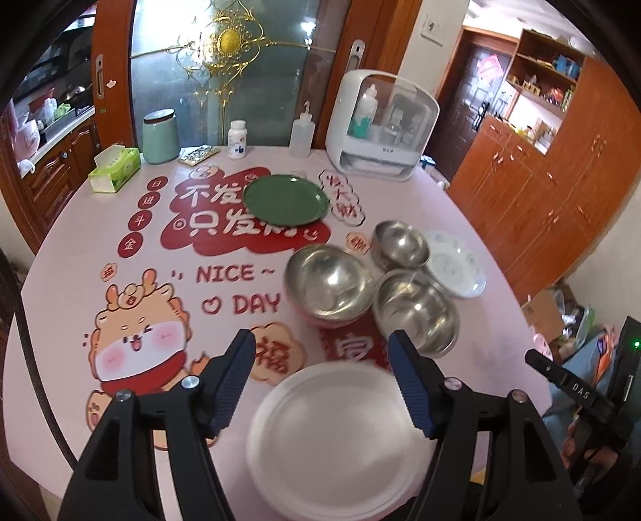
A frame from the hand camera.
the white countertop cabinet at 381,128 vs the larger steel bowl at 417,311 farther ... The white countertop cabinet.
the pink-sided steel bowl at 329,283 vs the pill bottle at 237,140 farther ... The pill bottle.
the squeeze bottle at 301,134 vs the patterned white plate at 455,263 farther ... The squeeze bottle.
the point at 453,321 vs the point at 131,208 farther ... The point at 131,208.
